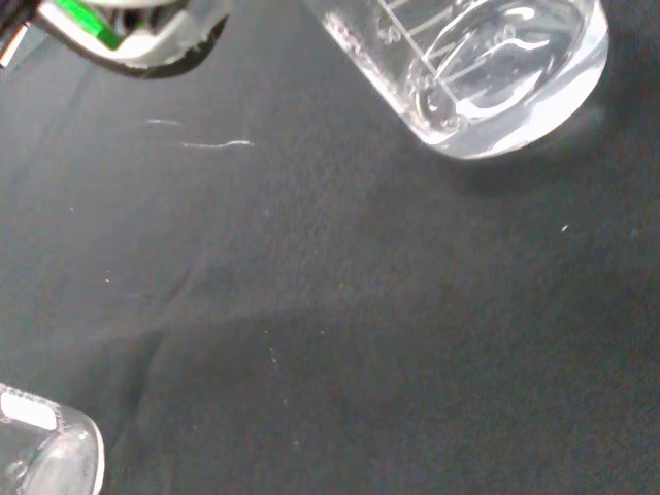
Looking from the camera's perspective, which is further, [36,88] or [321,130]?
[36,88]

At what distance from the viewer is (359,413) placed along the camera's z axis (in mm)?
177

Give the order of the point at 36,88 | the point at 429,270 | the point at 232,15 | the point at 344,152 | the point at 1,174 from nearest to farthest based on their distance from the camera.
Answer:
the point at 429,270 → the point at 344,152 → the point at 232,15 → the point at 1,174 → the point at 36,88

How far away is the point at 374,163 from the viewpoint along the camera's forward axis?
0.746 feet

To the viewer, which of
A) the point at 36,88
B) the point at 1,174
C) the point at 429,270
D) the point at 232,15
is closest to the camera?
the point at 429,270

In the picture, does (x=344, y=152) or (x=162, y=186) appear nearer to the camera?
(x=344, y=152)

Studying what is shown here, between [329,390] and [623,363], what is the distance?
8.2 cm

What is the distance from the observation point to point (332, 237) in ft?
0.727

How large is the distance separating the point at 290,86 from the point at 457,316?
6.36 inches

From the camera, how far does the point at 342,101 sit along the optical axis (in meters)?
0.260

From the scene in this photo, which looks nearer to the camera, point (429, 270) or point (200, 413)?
point (429, 270)

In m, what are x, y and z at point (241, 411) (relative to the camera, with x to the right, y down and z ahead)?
(-0.030, 0.054, 0.206)

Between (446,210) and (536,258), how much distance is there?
3.7 cm

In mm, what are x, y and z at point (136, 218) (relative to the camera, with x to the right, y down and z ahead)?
(-100, -16, 323)

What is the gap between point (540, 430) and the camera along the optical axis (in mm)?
144

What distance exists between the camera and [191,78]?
0.366 m

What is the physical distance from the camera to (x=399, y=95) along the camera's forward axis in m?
0.183

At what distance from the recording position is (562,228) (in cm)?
16.7

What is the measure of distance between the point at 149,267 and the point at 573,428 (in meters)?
0.206

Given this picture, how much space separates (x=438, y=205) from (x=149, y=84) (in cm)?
27.2

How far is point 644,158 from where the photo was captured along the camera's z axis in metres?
0.162

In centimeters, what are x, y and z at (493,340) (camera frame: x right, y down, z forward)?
(4.1, 2.4, 16.2)

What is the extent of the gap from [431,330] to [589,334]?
43 mm
